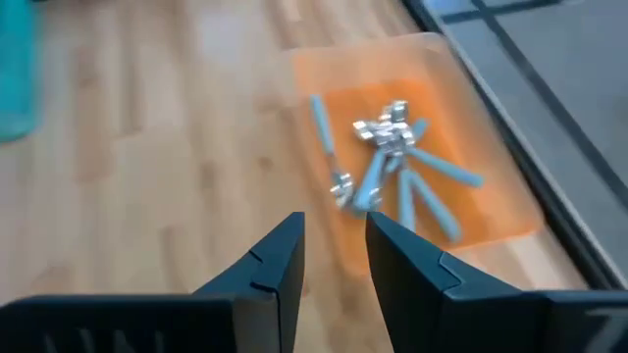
the pale blue-handled silver utensils at (393, 168) to pixel (264, 177) dist:
146mm
pixel (70, 55) z distance from camera:
428mm
farther from lens, pixel (364, 277) or pixel (358, 29):
pixel (358, 29)
